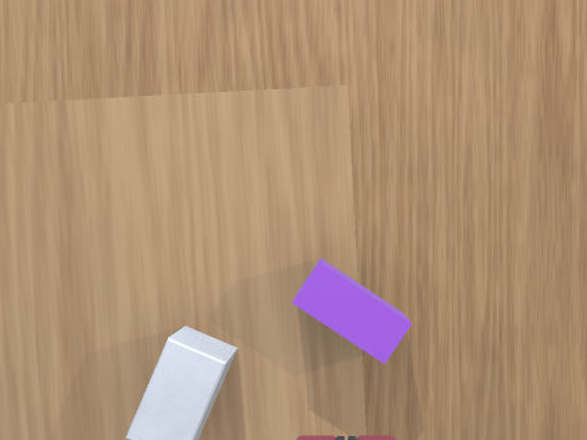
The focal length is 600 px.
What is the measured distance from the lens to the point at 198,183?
1.191ft

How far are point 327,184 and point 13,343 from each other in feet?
0.691

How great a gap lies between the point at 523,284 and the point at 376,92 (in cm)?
14.5

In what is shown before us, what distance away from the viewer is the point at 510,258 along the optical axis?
35.1cm

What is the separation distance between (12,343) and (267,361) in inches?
6.00

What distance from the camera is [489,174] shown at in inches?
13.85

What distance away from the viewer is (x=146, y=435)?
1.064 ft

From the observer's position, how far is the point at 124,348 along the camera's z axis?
1.200ft

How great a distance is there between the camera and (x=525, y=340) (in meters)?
0.350

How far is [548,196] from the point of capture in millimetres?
349

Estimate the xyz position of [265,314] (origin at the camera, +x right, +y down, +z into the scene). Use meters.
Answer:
(-0.016, 0.057, 0.360)

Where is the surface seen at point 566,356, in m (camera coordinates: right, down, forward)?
(0.166, 0.083, 0.348)

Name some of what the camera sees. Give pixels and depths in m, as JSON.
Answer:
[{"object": "block", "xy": [352, 310], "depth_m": 0.322}]

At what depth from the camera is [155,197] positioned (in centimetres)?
36.5
